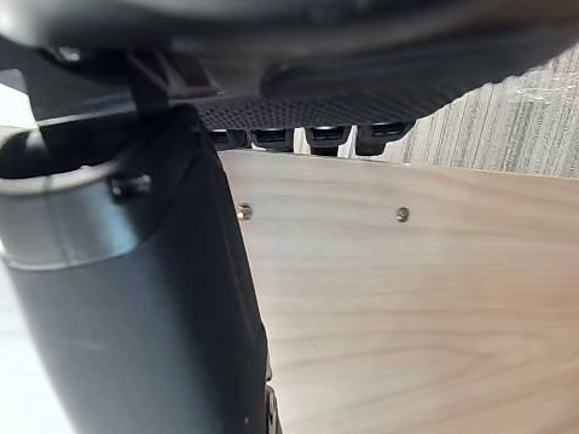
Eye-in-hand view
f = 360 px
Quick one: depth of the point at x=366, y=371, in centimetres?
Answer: Looking through the camera, the point at x=366, y=371 is about 21.7 centimetres away.
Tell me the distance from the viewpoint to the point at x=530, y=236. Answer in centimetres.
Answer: The depth of the point at x=530, y=236 is 23.6 centimetres.
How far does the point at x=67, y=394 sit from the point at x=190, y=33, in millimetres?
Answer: Taking depth into account, the point at x=190, y=33 and the point at x=67, y=394 are 60 millimetres apart.
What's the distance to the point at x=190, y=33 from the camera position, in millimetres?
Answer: From the viewpoint of this photo, the point at x=190, y=33 is 48 millimetres away.
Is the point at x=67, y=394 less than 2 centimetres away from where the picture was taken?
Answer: No
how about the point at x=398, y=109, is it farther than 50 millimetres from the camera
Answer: Yes
